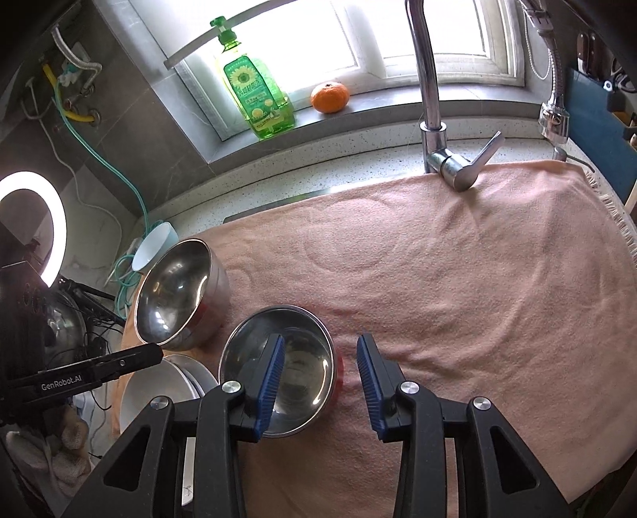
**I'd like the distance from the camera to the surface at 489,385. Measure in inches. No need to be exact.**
6 in

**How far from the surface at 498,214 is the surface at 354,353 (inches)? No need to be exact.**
9 in

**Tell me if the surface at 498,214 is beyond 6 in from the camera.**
Yes

